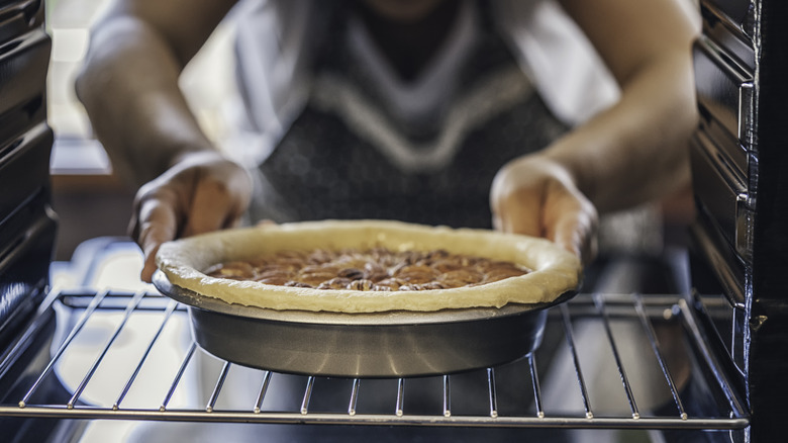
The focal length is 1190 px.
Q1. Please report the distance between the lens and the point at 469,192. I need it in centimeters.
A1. about 117 centimeters

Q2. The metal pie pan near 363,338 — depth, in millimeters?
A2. about 656 millimeters

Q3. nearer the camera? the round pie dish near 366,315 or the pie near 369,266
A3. the round pie dish

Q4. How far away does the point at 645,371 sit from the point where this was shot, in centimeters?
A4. about 78 centimeters

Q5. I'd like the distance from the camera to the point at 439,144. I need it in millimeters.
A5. about 1166 millimeters

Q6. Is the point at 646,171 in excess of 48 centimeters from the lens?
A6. yep

